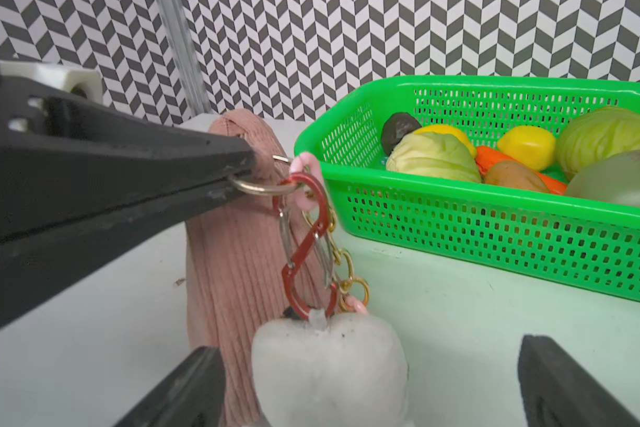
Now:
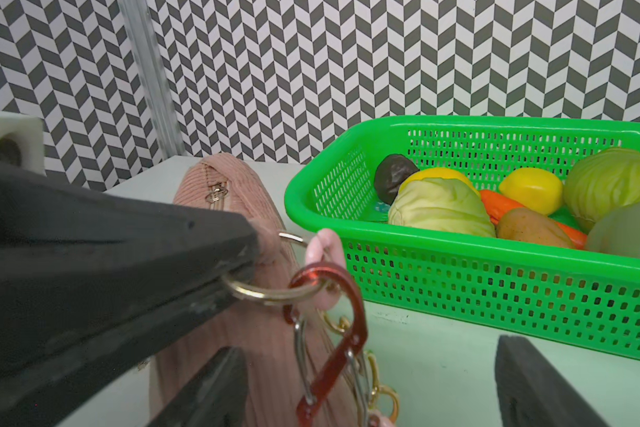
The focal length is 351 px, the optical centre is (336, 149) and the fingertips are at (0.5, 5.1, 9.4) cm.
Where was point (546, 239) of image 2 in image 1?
[521, 185]
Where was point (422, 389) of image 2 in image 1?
[408, 309]
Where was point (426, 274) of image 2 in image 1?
[414, 215]
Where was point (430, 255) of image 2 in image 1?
[417, 198]
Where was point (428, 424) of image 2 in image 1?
[410, 336]
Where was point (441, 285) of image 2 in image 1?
[428, 224]
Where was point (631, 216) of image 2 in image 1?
[603, 166]
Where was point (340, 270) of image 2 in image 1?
[314, 179]
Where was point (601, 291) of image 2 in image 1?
[562, 230]
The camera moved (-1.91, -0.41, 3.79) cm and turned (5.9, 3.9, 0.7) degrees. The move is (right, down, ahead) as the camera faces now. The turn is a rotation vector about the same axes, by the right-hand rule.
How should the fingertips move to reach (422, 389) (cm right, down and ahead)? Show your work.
In image 1: (408, 309)
Lens distortion: small
Without the rotation = (408, 309) rotated by (-5.9, -3.9, -0.7) degrees = (389, 352)
Disparity in y = 352 − 389 = -37 px
Pixels from centre = 352 − 149 = 203 px
Depth = (focal length × move down − pixels from centre × move ahead) ÷ disparity = (351 × (-0.41) − 203 × 3.79) ÷ (-37) = (-143.91 − 769.37) ÷ (-37) = -913.28 ÷ (-37) = 24.7 cm
Right of the camera ≈ 6.0 cm
Down from the camera ≈ 15.8 cm
From the fingertips = (right, down, depth) − fingertips = (6.0, 15.8, 24.7) − (0.5, 5.1, 9.4) = (5.5, 10.7, 15.3) cm
Between the fingers? no
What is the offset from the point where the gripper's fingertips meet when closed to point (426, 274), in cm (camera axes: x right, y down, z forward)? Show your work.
In image 1: (414, 215)
Lens distortion: small
Without the rotation = (414, 215) rotated by (-5.9, -3.9, -0.7) degrees = (392, 251)
Disparity in x = 392 − 426 = -34 px
Pixels from centre = 392 − 336 = 56 px
Depth = (focal length × move right − pixels from centre × move ahead) ÷ disparity = (351 × (-1.91) − 56 × 3.79) ÷ (-34) = (-670.41 − 212.24) ÷ (-34) = -882.65 ÷ (-34) = 26.0 cm
Right of the camera ≈ 6.6 cm
Down from the camera ≈ 8.6 cm
From the fingertips = (right, down, depth) − fingertips = (6.6, 8.6, 26.0) − (0.5, 5.1, 9.4) = (6.1, 3.5, 16.6) cm
Between the fingers? no
